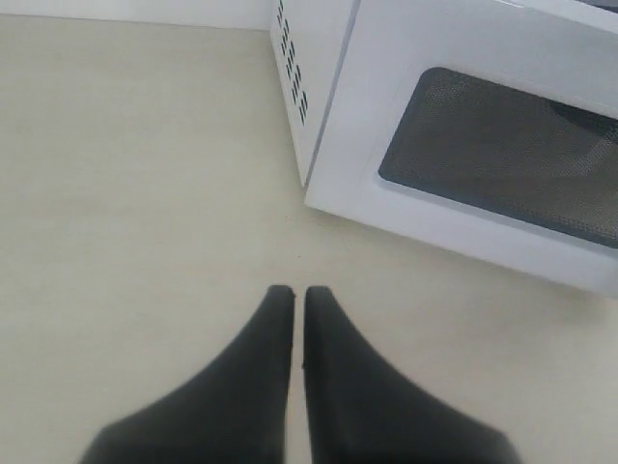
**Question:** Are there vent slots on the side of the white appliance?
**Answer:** Yes, there are dark vent slots on its side.

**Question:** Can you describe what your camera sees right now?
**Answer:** I see a white microwave with a dark window at the upper right, resting on a plain, light beige surface. Two dark gripper fingers reach in from the bottom of the view. The rest of the surface in view is empty.

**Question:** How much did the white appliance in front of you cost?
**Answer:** I can't tell its price from a photo.

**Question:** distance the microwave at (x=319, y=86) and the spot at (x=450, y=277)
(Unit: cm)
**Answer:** Approximately 22.2 cm

